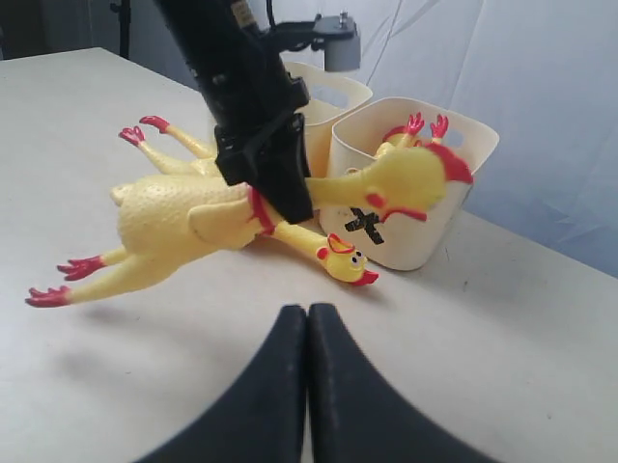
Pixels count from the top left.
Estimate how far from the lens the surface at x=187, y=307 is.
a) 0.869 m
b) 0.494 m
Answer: b)
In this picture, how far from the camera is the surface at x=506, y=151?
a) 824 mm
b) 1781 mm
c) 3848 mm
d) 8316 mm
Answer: a)
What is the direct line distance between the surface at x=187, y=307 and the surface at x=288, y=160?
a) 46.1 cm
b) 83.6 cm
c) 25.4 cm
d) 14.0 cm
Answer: c)
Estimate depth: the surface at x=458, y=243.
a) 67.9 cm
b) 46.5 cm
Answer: a)
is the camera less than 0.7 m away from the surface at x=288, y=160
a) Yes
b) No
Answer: a)
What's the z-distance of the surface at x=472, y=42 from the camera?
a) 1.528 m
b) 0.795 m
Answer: b)
